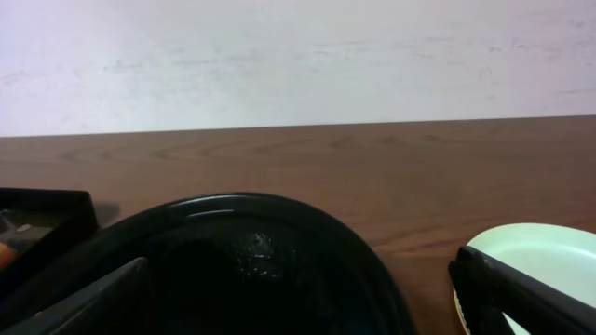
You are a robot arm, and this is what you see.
Estimate the sideways and vertical offset of the plates at pixel (303, 302) from the gripper's line of sight. [centimeters] Use signs: + is left and down.
-0.7, 16.3
How deep is the plates at pixel (303, 302) relative to the fingertips, in the gripper's pointing direction? [centimeters]
13.3
